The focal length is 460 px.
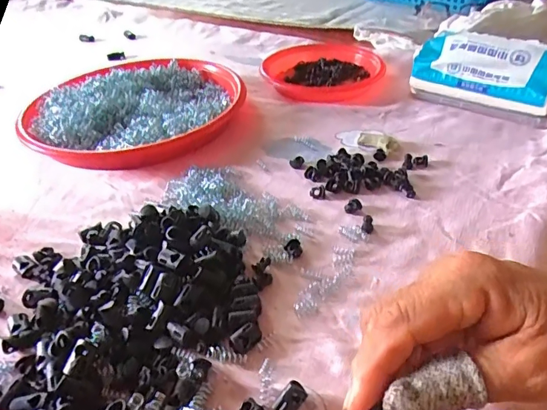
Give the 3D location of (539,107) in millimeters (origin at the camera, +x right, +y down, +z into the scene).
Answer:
(296, -109, 500)

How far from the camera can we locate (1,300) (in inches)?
13.17

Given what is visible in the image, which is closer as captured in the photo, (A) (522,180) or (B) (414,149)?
(A) (522,180)

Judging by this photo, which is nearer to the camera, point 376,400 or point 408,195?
point 376,400

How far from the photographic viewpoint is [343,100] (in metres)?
0.584

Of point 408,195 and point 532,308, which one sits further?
point 408,195

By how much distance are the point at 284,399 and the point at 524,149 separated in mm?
380

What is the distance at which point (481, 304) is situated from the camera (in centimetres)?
18.7

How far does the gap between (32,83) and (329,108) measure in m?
0.472

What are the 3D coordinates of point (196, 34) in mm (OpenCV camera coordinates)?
(-143, -317, 860)

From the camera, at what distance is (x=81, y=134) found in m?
0.498

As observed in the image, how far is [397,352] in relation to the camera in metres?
0.190

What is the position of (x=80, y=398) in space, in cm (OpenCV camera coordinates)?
(-10.6, 10.6, 25.3)

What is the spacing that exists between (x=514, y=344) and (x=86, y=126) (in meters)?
0.463

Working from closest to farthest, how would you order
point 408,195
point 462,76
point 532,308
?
point 532,308, point 408,195, point 462,76

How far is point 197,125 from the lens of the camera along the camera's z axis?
492mm

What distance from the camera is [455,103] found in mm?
559

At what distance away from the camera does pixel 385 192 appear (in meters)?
0.417

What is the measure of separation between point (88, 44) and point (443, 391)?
2.747ft

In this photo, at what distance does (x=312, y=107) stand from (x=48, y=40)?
0.588 metres

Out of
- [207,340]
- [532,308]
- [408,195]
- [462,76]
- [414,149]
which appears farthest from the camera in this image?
[462,76]

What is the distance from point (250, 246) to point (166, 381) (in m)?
0.127

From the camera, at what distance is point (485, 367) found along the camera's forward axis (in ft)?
0.606
